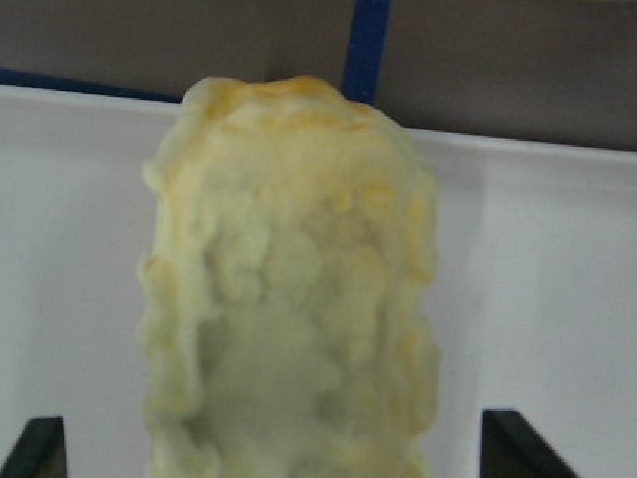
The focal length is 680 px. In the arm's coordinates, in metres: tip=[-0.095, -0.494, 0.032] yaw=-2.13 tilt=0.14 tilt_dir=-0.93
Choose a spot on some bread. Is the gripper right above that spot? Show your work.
Bread: at (283, 314)
Going straight down, the gripper lands at: (268, 427)
Offset right in the image ≈ 0.002 m
Offset up in the image ≈ 0.029 m
Image right, in the arm's axes = (cos(yaw), sin(yaw)) = (cos(-2.13), sin(-2.13)) = (-0.531, -0.848)
Image up, in the arm's axes = (-sin(yaw), cos(yaw)) = (0.848, -0.531)
Move = offset right · image right + offset up · image up = 0.002 · (-0.531, -0.848) + 0.029 · (0.848, -0.531) = (0.024, -0.017) m
Target = tip + move = (-0.095, -0.494) + (0.024, -0.017) = (-0.071, -0.511) m
Distance to move = √(0.024² + (-0.017)²) = 0.029 m
Lined up (within 0.02 m)? 0.029 ≥ 0.02, so no
